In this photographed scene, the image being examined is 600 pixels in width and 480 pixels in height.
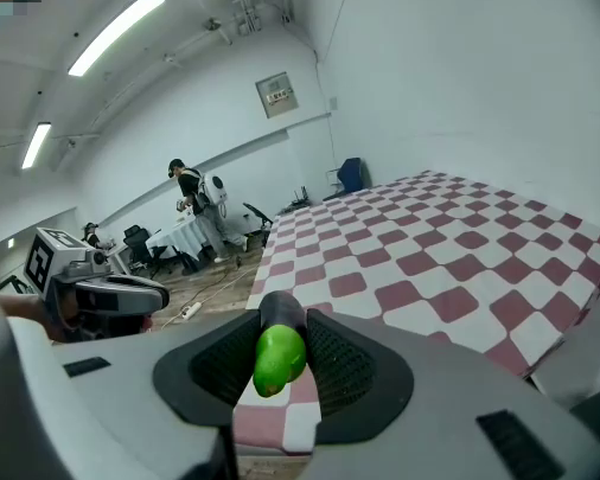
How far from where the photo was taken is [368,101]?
1220 mm

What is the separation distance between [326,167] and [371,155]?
34.08 inches

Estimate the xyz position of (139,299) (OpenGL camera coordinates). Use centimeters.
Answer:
(-15.2, -6.1, -13.1)

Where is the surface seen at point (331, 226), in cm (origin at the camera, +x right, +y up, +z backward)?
(12.6, 5.1, -71.0)

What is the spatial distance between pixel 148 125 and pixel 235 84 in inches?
62.82

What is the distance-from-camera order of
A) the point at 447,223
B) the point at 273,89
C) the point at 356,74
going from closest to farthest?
the point at 447,223 < the point at 356,74 < the point at 273,89

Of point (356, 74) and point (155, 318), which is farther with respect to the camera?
point (155, 318)

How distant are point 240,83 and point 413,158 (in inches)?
93.88

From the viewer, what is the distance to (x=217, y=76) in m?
1.749

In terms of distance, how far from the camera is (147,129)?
6.484 ft

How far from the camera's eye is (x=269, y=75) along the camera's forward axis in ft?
5.932

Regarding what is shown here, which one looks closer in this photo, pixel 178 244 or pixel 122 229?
pixel 178 244

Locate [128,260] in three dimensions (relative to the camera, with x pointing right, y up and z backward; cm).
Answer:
(-379.3, -54.4, -299.4)

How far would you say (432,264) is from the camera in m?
0.369

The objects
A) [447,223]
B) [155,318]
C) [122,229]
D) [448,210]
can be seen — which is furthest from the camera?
[122,229]

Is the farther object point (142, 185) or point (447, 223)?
point (142, 185)

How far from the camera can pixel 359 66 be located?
1038 mm

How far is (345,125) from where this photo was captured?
196.1 cm

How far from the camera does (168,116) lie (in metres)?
1.935

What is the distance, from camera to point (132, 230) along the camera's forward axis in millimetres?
2649

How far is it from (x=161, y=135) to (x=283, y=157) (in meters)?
2.019

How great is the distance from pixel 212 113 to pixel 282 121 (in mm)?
1034

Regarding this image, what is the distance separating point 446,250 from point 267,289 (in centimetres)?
47.9
